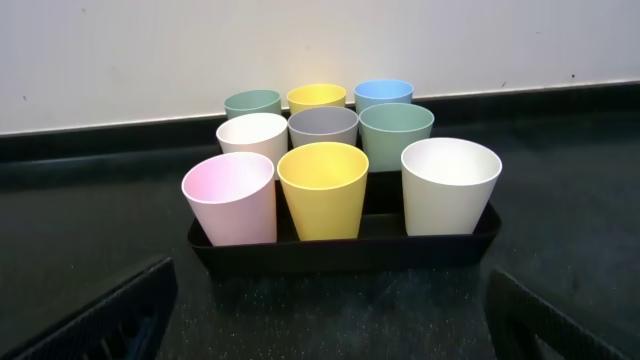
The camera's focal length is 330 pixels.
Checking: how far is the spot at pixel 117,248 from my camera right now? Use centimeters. 33.2 centimeters
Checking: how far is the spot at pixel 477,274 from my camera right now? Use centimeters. 26.9 centimeters
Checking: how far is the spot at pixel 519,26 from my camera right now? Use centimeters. 42.9 centimeters
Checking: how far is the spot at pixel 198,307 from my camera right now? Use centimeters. 26.5 centimeters
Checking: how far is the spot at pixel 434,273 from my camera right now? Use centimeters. 27.4 centimeters
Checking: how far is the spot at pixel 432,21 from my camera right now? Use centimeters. 42.2 centimeters
